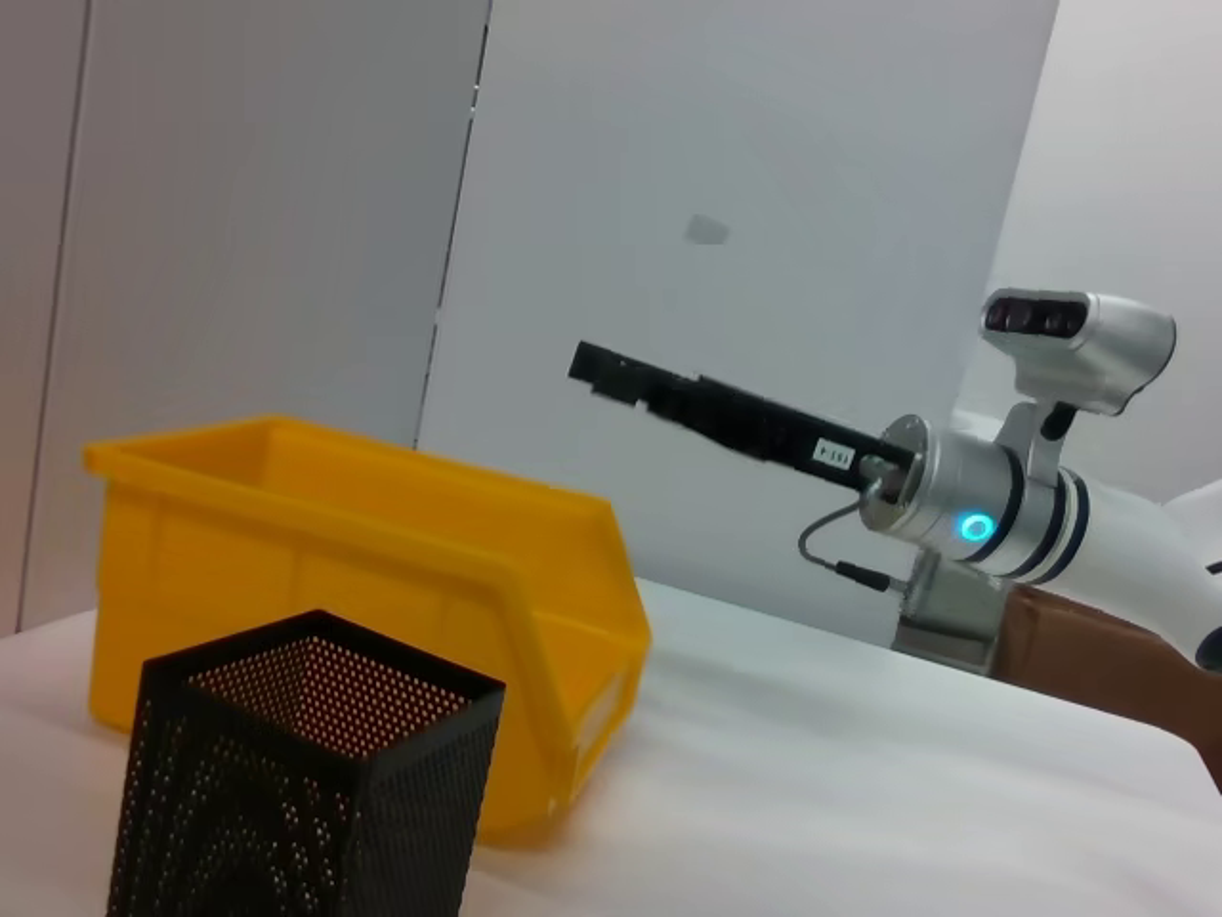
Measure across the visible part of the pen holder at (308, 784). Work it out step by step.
Actual size ≈ 9.8 cm
Edges: (126, 764), (491, 764)
Size in pixels = 491 − 126 = 365 px
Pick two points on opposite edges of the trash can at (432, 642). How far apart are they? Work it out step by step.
Actual size ≈ 23.9 cm
Edges: (100, 557), (636, 695)
Size in pixels = √((636 − 100)² + (695 − 557)²) = 553 px
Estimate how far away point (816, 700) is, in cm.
69.7
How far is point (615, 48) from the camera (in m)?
0.855
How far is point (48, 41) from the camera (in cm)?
49.6
